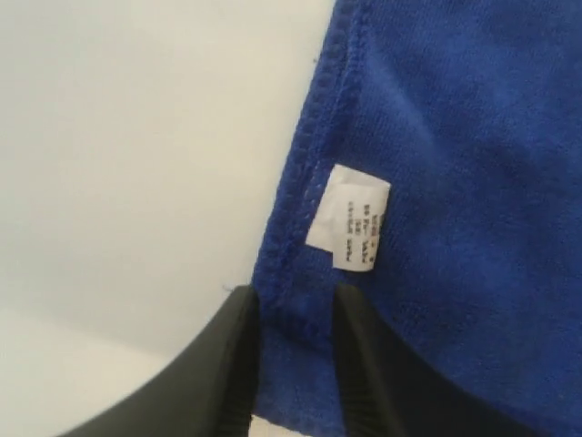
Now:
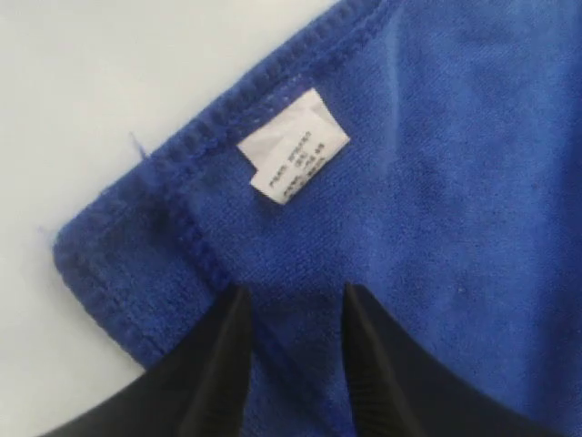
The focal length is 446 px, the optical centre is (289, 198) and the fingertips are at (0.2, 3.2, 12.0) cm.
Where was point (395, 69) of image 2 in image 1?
[399, 94]
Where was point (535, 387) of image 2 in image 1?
out of view
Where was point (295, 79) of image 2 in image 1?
[317, 167]
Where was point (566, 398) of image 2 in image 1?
out of view
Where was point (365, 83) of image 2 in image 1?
[376, 133]
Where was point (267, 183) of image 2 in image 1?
[345, 260]
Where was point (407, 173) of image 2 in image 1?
[476, 167]
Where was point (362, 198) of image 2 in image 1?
[432, 225]
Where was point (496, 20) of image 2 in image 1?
out of view
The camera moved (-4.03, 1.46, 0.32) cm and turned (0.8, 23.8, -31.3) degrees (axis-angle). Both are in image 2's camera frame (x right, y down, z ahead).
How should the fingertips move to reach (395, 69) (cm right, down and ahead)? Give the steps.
Match in image 1: (399, 94)
Lens distortion: small
Without the rotation = (399, 94) rotated by (-0.8, -23.8, 31.3) degrees = (255, 125)
Disparity in x = 255 - 395 = -140 px
Pixels from centre = 255 - 289 = -34 px
Depth = (focal length * move right - pixels from centre * move ahead) / disparity = (446 * (-4.03) - (-34) * 0.32) / (-140) = (-1797.38 - (-10.88)) / (-140) = -1786.5 / (-140) = 12.8 cm
Right of the camera = (x - centre x) * depth / focal length = (395 - 289) * 12.8 / 446 = 3.0 cm
Down from the camera = (y - centre y) * depth / focal length = (69 - 198) * 12.8 / 446 = -3.7 cm
From the fingertips = (right, down, depth) - fingertips = (3.0, -3.7, 12.8) - (0.2, 3.2, 12.0) = (2.8, -6.9, 0.8) cm
Between the fingers? no
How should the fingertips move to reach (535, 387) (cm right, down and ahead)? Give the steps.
Match in image 1: out of view, so can't triangulate
Estimated depth ≈ 17.1 cm
Right of the camera ≈ 9.3 cm
Down from the camera ≈ 7.1 cm
From the fingertips = (right, down, depth) - fingertips = (9.3, 7.1, 17.1) - (0.2, 3.2, 12.0) = (9.1, 3.9, 5.1) cm
Between the fingers? no
